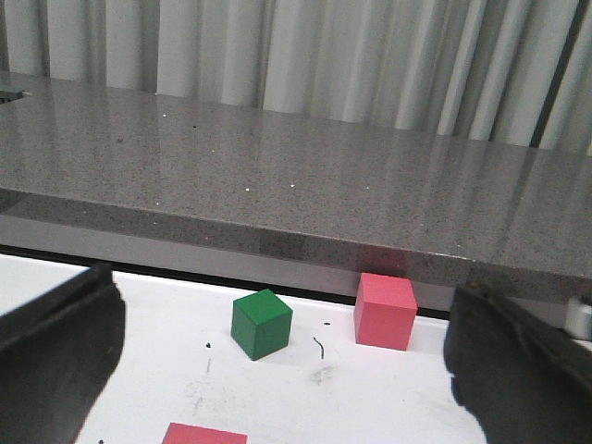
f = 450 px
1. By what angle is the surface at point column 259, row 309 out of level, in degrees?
0
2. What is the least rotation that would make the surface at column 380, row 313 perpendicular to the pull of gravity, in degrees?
89
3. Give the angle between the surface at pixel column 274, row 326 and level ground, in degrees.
88
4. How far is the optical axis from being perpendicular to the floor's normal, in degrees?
27
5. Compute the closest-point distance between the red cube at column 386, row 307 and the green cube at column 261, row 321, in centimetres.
8.0
